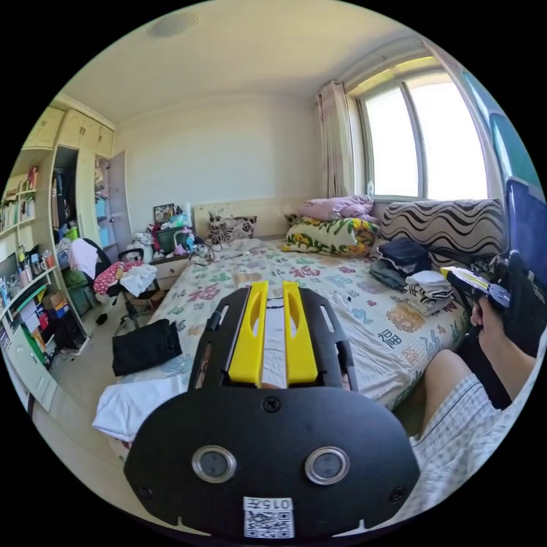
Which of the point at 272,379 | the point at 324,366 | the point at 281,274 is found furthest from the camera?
the point at 281,274

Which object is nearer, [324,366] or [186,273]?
[324,366]

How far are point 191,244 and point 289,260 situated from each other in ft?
4.475

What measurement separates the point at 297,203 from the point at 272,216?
0.488 metres

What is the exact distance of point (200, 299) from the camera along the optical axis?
90.0 centimetres

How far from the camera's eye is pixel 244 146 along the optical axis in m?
1.928

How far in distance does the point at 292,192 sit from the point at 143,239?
229.6 cm

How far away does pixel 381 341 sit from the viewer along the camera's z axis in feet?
1.695

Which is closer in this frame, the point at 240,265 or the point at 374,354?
the point at 374,354

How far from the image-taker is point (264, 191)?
2.267m

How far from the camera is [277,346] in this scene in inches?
22.00

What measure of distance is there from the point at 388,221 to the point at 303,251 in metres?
0.915

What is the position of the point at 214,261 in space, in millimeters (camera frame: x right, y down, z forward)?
(-638, -186, 1615)

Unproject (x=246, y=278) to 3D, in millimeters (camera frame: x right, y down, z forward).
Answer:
(-205, -8, 1137)

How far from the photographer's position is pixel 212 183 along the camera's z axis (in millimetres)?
2059

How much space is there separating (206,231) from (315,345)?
2.396 metres

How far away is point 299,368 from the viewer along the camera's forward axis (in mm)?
63

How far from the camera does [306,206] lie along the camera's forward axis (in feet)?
6.229

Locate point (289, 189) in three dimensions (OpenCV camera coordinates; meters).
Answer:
(0.227, -1.437, 2.324)

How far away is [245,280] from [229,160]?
6.748ft

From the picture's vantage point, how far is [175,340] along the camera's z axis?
1.846 feet

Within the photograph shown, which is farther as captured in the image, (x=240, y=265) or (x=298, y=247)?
(x=298, y=247)

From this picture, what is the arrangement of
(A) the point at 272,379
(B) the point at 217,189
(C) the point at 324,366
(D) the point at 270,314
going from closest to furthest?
(C) the point at 324,366, (A) the point at 272,379, (D) the point at 270,314, (B) the point at 217,189
